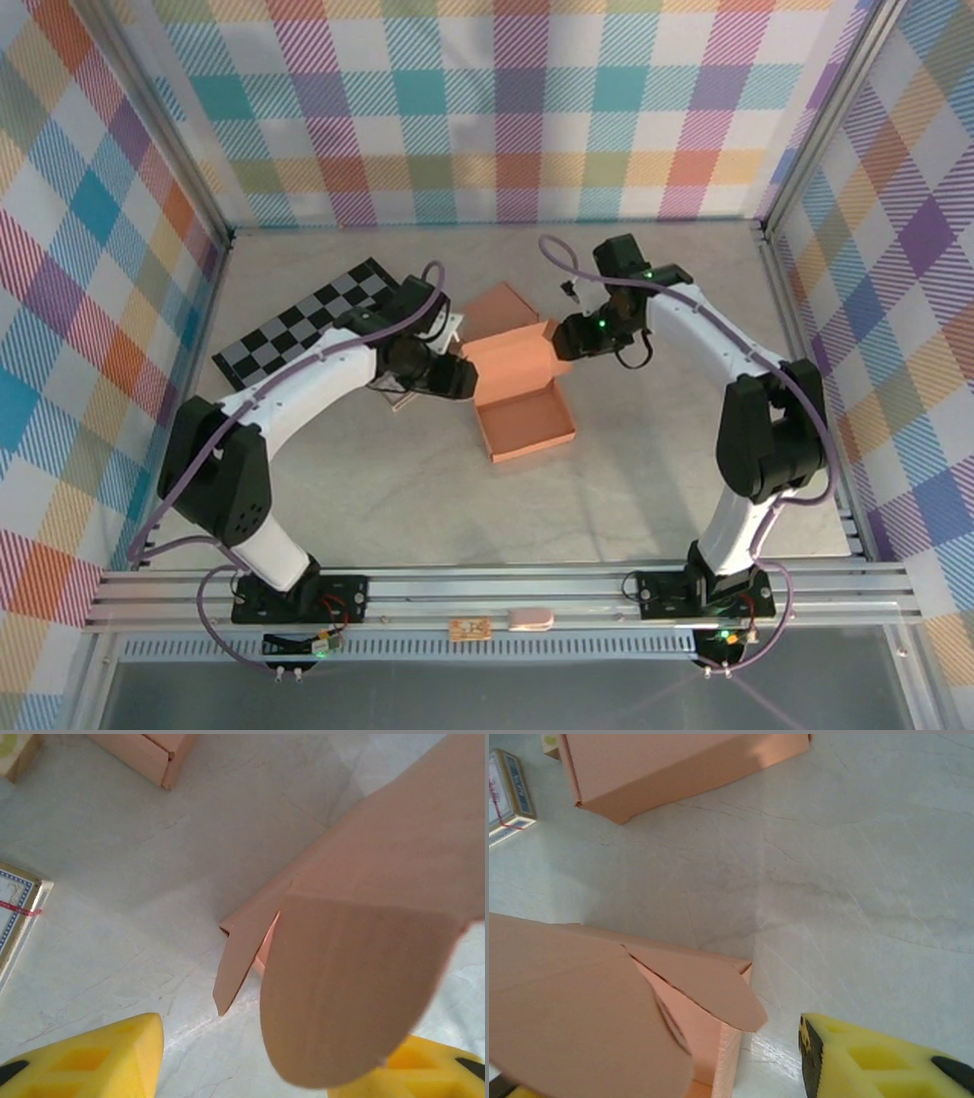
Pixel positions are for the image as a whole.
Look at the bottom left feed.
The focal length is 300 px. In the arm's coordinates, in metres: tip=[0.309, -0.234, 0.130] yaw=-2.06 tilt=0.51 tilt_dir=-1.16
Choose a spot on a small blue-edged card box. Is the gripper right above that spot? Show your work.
Small blue-edged card box: pixel (15, 916)
Spot straight below the gripper: (185, 960)
Error right in the image: about -0.088 m
Error up in the image: about 0.033 m
Image right, in the arm's axes = (cos(yaw), sin(yaw)) = (cos(-2.06), sin(-2.06)) = (-0.470, -0.883)
Image up, in the arm's axes = (-sin(yaw), cos(yaw)) = (0.883, -0.470)
Move = error right * image right + error up * image up = -0.088 * (-0.470, -0.883) + 0.033 * (0.883, -0.470) = (0.070, 0.062) m
Target = tip + move = (0.309, -0.234) + (0.070, 0.062) = (0.379, -0.172) m
Length of the move = sqrt(0.070^2 + 0.062^2) = 0.094 m
Lined up (within 0.02 m)? 0.094 >= 0.02, so no
